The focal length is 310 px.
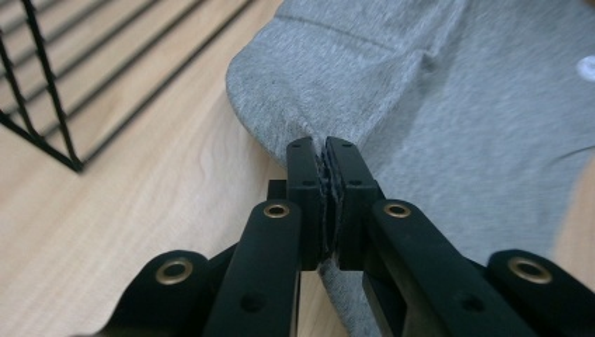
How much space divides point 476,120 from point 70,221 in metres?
0.230

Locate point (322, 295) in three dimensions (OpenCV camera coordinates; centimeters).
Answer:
(1.1, 5.5, 13.1)

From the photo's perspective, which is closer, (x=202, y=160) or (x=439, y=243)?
(x=439, y=243)

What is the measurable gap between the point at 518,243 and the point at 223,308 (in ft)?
0.511

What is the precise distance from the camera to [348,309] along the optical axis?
0.402 feet

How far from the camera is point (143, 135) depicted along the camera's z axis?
0.578 ft

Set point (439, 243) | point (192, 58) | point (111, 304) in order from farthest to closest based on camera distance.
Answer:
point (192, 58) → point (111, 304) → point (439, 243)

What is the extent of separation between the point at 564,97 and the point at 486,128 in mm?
63

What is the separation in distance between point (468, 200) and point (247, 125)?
0.121 m

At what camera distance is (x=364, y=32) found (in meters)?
0.187

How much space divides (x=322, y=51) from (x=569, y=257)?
0.549 ft

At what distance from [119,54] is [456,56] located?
0.225 metres

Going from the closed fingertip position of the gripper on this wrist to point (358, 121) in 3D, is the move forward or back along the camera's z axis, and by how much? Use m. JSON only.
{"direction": "forward", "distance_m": 0.040}

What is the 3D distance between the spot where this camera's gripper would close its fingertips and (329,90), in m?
0.073

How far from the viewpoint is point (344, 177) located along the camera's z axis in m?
0.087

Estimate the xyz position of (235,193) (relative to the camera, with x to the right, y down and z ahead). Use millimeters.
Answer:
(-33, 13, 160)

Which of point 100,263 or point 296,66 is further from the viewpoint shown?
point 296,66

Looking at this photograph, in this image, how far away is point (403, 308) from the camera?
0.224ft

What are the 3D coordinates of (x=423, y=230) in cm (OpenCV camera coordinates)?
(2.8, 1.4, 6.7)

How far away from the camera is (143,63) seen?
203 millimetres

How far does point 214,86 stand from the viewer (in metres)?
0.194

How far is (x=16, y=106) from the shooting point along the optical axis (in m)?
0.182

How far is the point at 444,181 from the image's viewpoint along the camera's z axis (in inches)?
6.45

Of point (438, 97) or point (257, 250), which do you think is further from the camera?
point (438, 97)

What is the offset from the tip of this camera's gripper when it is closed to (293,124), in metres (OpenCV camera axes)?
(-0.011, -0.021, 0.022)

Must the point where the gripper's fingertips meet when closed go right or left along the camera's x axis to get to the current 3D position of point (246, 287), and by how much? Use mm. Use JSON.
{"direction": "left", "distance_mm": 19}

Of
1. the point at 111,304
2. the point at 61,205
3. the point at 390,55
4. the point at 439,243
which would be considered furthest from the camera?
the point at 390,55
